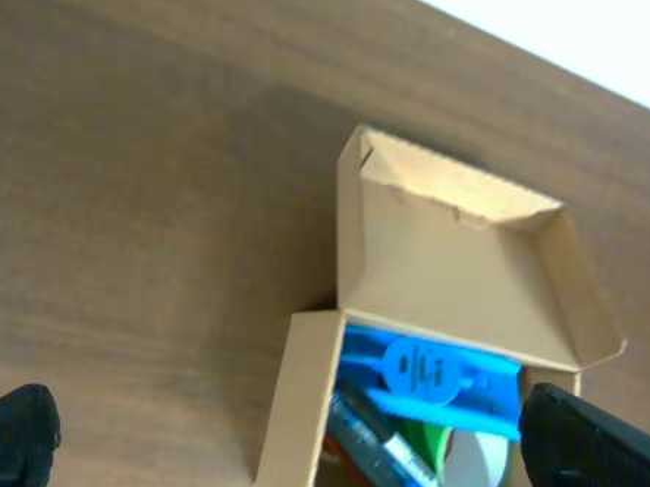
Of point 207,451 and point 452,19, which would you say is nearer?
point 207,451

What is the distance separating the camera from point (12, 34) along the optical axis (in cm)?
34.6

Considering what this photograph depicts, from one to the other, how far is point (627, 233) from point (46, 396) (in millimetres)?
589

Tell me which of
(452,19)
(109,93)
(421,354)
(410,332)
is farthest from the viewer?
(452,19)

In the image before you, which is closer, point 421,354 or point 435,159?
point 421,354

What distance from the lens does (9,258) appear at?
1.060 feet

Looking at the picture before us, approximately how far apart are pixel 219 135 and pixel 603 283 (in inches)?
16.45

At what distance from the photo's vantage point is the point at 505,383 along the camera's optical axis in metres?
0.352

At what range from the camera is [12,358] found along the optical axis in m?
0.314

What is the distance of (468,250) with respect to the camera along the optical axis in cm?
38.5

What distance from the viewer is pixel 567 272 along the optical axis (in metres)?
0.391

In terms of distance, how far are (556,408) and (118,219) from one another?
0.335 m

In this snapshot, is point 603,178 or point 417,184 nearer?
point 417,184

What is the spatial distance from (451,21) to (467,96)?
8.3 centimetres

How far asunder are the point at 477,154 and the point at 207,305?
30.1 cm

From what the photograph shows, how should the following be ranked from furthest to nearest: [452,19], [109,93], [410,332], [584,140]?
[584,140]
[452,19]
[109,93]
[410,332]

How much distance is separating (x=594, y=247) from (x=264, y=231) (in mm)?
356

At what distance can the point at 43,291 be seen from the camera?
0.328 meters

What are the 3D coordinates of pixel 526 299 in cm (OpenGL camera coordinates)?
(15.4, -4.3, -37.6)

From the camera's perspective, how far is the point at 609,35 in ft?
1.618

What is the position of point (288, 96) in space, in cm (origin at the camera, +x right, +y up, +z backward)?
(-3.3, 13.1, -42.0)

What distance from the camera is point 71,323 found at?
13.02 inches

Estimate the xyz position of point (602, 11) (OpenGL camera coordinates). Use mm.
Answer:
(263, 222, -465)
